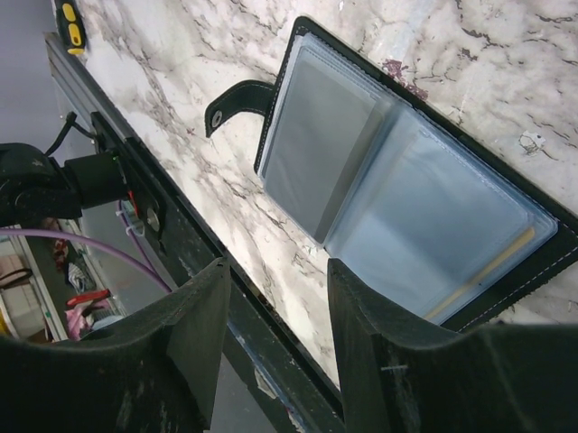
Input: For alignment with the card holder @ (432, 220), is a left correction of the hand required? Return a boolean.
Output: false
